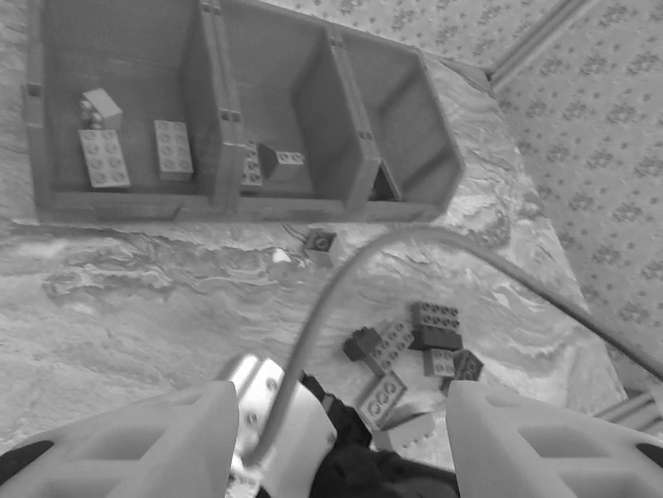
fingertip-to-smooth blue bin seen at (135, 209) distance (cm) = 33.0
